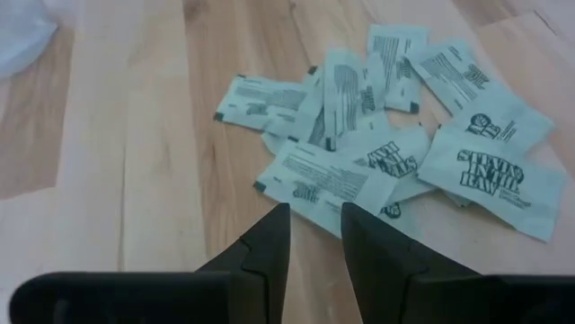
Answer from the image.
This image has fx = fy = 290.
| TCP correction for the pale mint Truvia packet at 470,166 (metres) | 0.08 to the right, 0.00 up |
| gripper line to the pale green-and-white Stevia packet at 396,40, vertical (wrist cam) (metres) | 0.06 up |
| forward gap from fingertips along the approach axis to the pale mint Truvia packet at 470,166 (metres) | 0.04 |
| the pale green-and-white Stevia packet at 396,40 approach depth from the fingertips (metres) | 0.11 |
